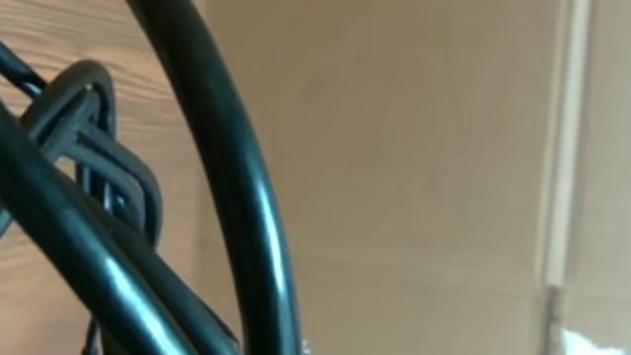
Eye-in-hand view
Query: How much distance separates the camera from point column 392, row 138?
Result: 30.7 in from the camera.
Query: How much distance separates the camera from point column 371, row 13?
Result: 30.5 in from the camera.
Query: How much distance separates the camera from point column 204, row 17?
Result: 32.9 in from the camera.
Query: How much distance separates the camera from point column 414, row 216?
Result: 30.7 in from the camera.
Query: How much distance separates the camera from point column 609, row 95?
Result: 27.9 in from the camera.
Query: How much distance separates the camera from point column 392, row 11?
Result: 30.2 in from the camera.
